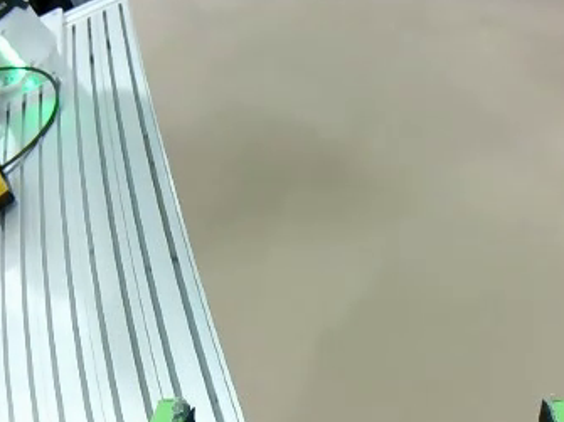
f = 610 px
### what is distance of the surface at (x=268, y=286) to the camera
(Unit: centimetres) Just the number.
39.2

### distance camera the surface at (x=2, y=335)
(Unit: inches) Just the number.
24.2

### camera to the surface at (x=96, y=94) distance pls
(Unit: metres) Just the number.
0.841

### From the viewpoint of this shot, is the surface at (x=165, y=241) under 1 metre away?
yep

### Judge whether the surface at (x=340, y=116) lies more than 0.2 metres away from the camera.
yep

